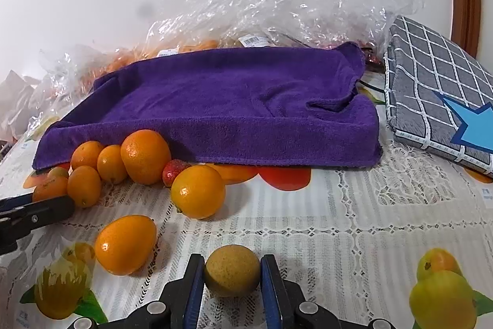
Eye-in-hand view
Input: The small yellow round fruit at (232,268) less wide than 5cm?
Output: Yes.
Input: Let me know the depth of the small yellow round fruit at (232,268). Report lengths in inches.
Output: About 4.1in.
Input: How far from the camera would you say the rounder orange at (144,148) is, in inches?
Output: About 6.5in.
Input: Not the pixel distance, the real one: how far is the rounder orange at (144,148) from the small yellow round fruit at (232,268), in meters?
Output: About 0.111m.
